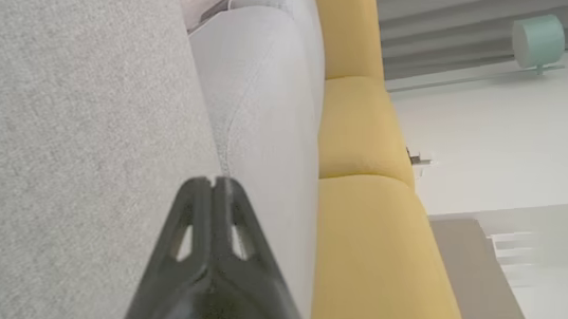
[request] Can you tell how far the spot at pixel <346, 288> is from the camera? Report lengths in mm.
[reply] 1225 millimeters
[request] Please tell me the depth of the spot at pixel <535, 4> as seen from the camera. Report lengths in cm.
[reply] 353.4 centimeters
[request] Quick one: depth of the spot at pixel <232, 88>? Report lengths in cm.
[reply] 77.9 centimeters
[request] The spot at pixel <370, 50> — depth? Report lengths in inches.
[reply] 111.2 inches
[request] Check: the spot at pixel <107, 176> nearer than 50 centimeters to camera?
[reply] yep
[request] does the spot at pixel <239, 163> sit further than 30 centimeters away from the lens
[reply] yep
